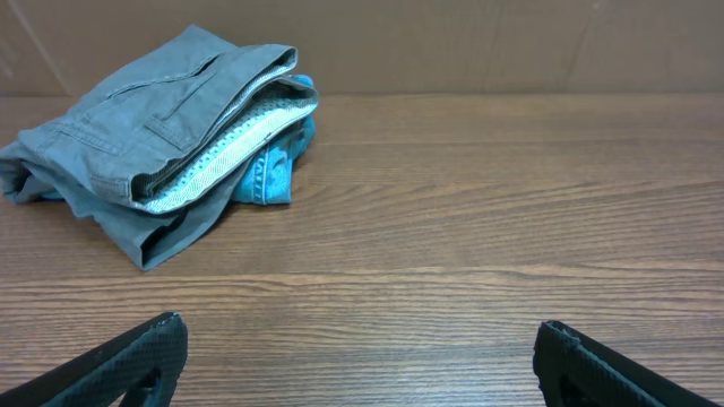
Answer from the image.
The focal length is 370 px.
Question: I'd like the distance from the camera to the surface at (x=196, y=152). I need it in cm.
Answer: 33.3

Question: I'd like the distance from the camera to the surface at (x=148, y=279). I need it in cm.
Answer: 30.5

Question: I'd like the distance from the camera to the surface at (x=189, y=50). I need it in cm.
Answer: 44.2

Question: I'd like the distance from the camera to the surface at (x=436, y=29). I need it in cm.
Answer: 55.0

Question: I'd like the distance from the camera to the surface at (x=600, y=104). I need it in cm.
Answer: 59.5

